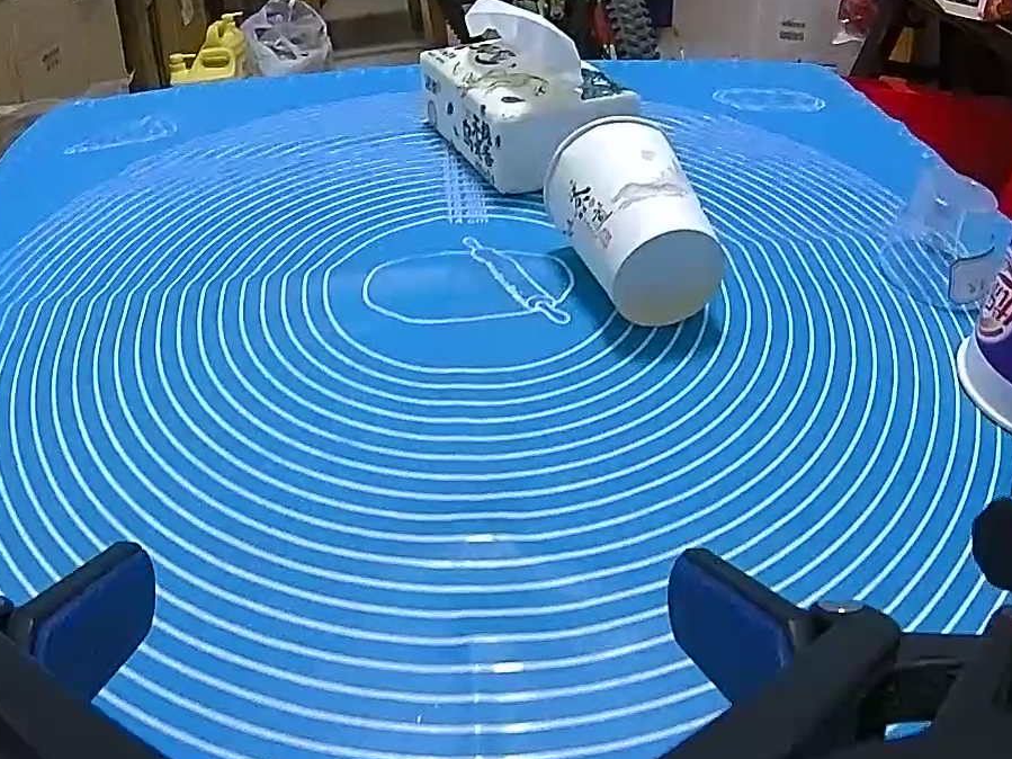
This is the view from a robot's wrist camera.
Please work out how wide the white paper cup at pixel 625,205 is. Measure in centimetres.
About 5.6 centimetres.
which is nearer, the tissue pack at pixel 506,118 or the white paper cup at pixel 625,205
The white paper cup is closest.
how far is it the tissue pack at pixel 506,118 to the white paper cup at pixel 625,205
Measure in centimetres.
My estimate is 12.2 centimetres.
